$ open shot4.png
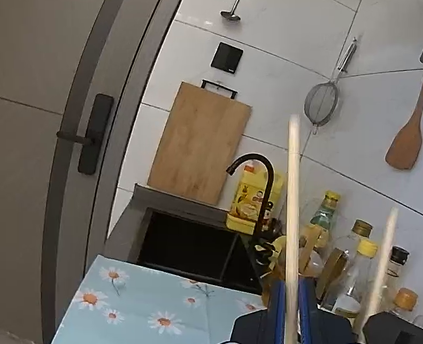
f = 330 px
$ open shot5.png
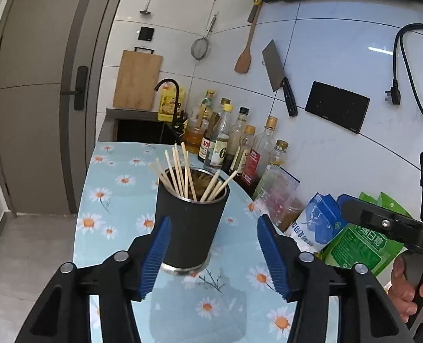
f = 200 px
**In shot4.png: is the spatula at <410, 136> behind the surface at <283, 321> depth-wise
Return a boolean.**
true

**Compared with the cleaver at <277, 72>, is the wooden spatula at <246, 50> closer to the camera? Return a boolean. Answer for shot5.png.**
false

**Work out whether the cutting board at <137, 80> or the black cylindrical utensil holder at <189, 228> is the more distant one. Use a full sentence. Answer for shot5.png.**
Between the cutting board at <137, 80> and the black cylindrical utensil holder at <189, 228>, the one lying at greater depth is the cutting board.

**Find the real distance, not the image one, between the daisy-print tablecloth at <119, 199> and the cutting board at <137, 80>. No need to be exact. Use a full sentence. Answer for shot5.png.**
Taking depth into account, the daisy-print tablecloth at <119, 199> and the cutting board at <137, 80> are 89 cm apart.

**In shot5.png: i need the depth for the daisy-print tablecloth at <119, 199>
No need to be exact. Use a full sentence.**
Measured from the camera, the daisy-print tablecloth at <119, 199> is 45 cm away.

